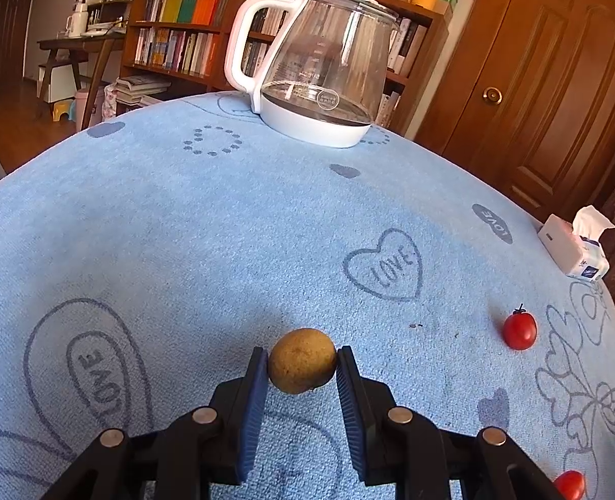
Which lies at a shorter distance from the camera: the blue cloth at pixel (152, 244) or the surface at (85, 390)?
The surface at (85, 390) is nearer.
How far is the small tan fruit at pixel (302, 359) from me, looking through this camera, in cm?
11.1cm or so.
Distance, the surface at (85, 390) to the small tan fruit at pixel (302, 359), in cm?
approx 9.1cm
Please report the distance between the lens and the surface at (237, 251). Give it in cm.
Estimated at 18.2cm.
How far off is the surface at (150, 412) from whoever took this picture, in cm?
Around 10.0cm.
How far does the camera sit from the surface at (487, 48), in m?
Roughly 0.850m.
